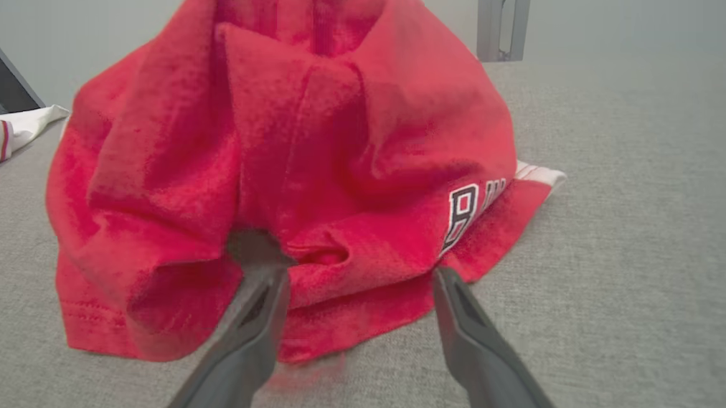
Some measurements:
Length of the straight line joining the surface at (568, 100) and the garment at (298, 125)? Best guess: 19.8 cm.
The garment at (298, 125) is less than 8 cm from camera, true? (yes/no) no
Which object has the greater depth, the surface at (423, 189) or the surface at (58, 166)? The surface at (58, 166) is more distant.
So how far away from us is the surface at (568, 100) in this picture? Maybe 22.6 cm.
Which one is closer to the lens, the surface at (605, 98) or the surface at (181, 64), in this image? The closer one is the surface at (181, 64).
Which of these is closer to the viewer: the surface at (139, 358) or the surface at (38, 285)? the surface at (139, 358)
